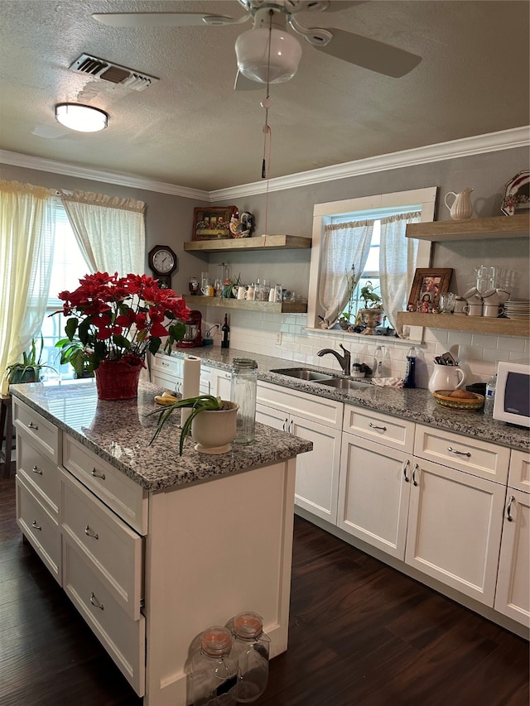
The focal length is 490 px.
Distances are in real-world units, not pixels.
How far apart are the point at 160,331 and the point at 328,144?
178 cm

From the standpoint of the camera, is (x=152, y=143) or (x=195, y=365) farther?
(x=152, y=143)

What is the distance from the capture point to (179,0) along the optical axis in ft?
5.54

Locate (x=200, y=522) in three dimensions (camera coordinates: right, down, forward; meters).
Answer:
(-0.22, 0.58, 1.69)

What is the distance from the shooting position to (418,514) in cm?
254

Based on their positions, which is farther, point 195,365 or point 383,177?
point 383,177

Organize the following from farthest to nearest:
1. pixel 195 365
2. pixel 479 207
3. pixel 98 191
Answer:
1. pixel 98 191
2. pixel 479 207
3. pixel 195 365

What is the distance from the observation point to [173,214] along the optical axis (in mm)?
4852

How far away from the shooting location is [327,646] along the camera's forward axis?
2113 millimetres

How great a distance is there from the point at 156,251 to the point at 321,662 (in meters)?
3.75

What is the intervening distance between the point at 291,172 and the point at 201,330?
191cm

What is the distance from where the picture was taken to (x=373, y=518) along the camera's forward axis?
279cm

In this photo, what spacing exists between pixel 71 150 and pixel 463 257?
2896mm

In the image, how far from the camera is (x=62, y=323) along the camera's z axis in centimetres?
441

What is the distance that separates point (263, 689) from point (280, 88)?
2.53 metres

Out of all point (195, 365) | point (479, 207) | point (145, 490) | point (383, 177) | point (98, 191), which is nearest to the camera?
point (145, 490)

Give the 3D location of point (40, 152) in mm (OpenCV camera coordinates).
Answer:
(-1736, -1547, 3805)

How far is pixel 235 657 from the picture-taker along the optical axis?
1.76 metres

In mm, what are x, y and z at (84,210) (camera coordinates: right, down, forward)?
(-1564, -1232, 4262)

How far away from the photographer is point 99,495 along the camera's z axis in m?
1.82

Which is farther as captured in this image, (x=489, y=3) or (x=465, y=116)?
(x=465, y=116)

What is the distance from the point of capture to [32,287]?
406 cm

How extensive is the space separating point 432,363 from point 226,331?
2263mm
